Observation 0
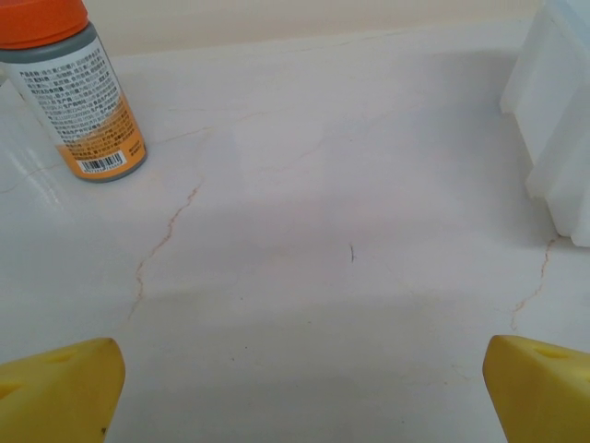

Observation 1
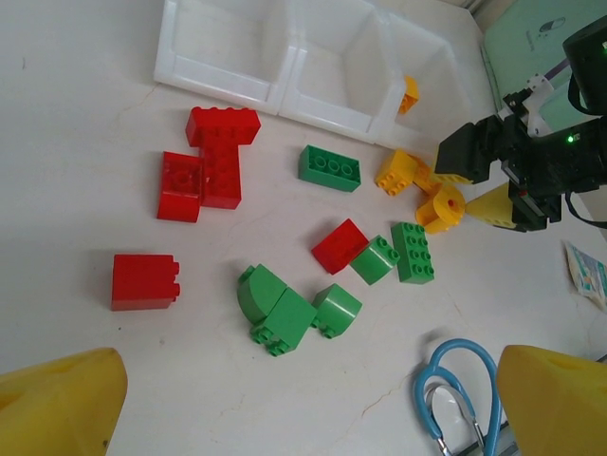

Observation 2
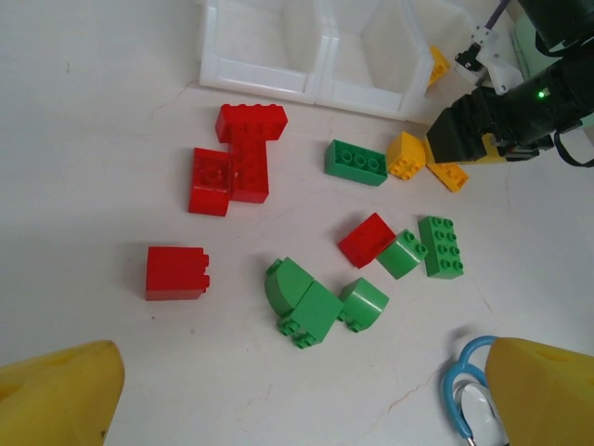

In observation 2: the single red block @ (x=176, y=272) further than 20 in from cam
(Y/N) N.
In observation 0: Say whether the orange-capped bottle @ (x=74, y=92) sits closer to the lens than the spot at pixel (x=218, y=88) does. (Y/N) Y.
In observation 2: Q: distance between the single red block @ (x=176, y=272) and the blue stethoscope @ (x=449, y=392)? As the crow flies, the single red block @ (x=176, y=272) to the blue stethoscope @ (x=449, y=392) is 10.1 in.
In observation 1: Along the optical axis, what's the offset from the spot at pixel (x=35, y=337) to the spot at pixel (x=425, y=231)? With the spot at pixel (x=35, y=337) set to zero depth, the spot at pixel (x=425, y=231) sits at 8.1 in.
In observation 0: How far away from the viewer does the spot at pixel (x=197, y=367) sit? Measured from the camera, the spot at pixel (x=197, y=367) is 6.4 in away.
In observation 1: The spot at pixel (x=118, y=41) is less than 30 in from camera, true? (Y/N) Y.
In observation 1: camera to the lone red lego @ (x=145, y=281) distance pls The distance from the camera to the lone red lego @ (x=145, y=281) is 9.9 in.
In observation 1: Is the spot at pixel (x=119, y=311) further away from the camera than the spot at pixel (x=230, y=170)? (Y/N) N.
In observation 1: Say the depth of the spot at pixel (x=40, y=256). In camera coordinates, the spot at pixel (x=40, y=256) has a depth of 10.1 in.
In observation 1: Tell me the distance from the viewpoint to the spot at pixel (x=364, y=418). The camera sees the spot at pixel (x=364, y=418) at a depth of 12.3 in.
